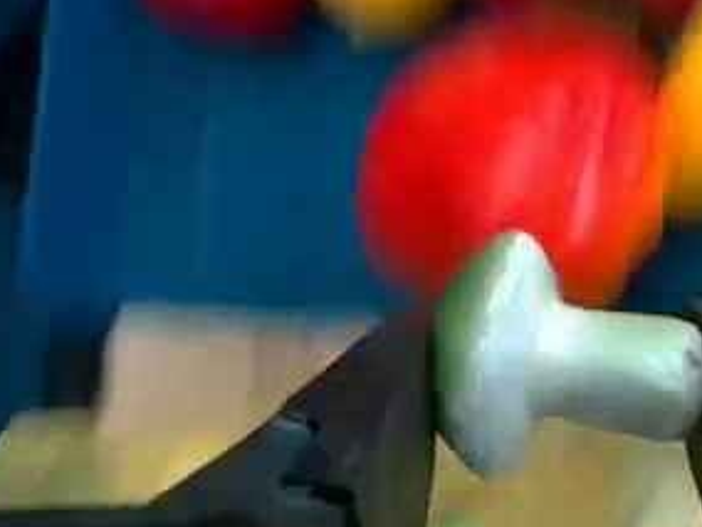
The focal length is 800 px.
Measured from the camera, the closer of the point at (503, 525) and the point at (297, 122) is the point at (503, 525).
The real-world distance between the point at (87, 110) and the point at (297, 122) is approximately 6.9 cm.
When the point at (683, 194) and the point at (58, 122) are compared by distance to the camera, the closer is the point at (683, 194).
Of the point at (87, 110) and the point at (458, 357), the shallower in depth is the point at (458, 357).
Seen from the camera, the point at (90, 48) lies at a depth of 28.0 cm.
